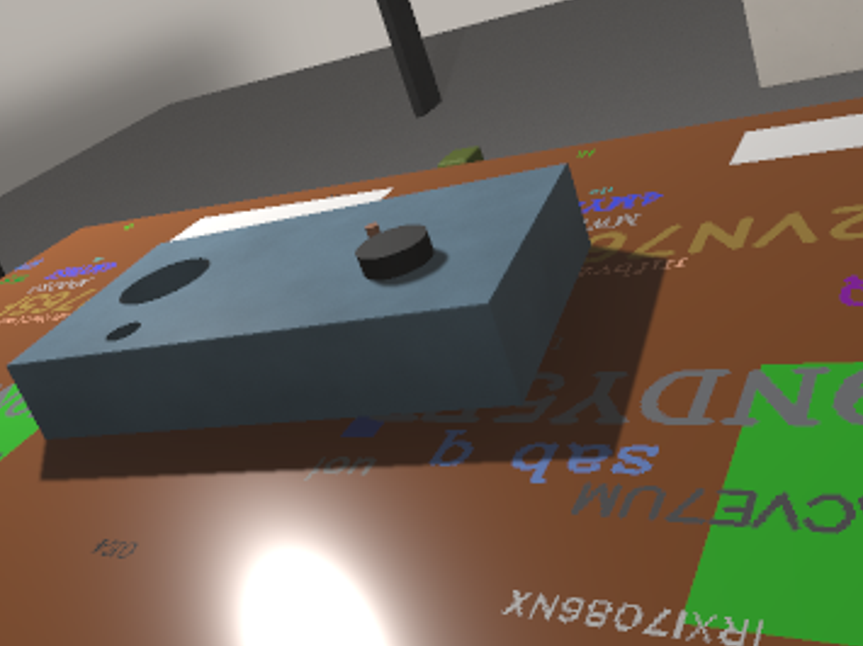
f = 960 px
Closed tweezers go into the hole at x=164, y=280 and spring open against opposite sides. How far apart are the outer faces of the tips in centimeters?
4.3
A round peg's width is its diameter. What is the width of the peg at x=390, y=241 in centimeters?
2.7
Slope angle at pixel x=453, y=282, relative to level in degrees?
0
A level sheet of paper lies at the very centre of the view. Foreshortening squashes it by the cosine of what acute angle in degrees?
66
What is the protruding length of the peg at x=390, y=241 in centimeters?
0.9
